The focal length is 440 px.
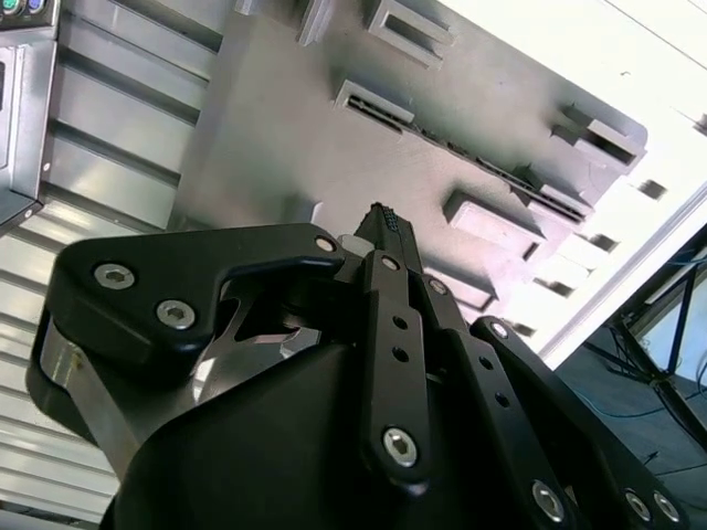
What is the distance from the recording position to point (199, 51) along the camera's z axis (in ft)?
0.704

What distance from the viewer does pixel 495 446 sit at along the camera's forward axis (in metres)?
0.074

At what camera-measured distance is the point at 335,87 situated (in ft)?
0.710

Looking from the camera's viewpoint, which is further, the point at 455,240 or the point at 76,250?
the point at 455,240

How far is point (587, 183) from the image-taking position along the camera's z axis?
0.240 meters

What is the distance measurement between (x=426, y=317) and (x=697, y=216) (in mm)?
236

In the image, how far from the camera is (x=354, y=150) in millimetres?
233

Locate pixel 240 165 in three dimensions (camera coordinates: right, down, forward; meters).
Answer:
(-0.061, -0.053, 0.239)

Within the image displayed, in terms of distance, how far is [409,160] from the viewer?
0.771ft

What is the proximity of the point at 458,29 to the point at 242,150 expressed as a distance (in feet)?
0.404

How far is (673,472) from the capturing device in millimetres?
1818

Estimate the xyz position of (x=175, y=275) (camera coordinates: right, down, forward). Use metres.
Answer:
(-0.034, 0.003, 0.084)

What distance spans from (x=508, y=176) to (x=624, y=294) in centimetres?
13.7

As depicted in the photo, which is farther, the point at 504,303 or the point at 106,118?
the point at 504,303

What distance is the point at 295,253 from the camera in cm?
10.9

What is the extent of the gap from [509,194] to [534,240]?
3.0cm

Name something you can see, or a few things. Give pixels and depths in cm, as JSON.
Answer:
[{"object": "tray", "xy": [276, 155], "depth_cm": 23.5}]

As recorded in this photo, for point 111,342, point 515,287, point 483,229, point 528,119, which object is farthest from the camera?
point 515,287
